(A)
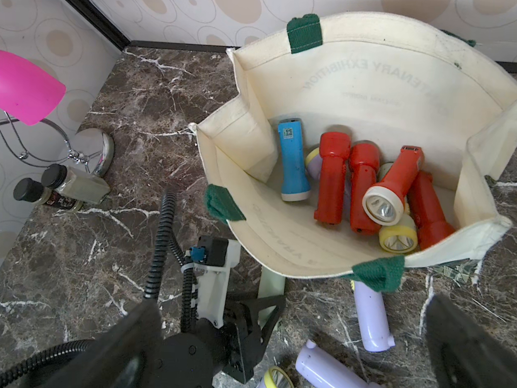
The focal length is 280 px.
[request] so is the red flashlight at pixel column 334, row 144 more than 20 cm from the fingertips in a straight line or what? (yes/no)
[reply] Yes.
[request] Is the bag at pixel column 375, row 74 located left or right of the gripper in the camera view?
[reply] Right.
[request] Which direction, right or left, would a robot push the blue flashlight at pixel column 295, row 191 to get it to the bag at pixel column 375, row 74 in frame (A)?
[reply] Right.
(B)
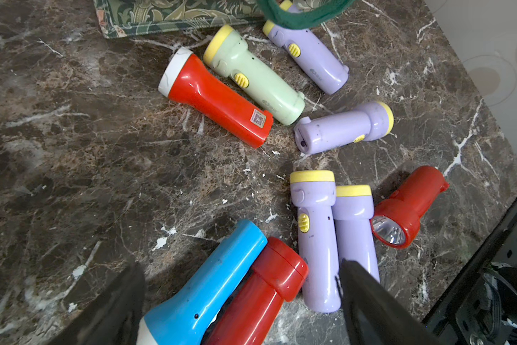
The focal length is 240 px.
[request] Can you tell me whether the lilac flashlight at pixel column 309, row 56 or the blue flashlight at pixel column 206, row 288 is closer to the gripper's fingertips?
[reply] The blue flashlight.
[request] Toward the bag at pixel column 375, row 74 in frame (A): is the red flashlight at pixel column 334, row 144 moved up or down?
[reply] Up.
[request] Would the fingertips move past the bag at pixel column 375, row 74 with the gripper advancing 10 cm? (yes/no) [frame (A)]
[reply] No.
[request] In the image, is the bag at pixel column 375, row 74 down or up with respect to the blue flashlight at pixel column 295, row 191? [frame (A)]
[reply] Up.
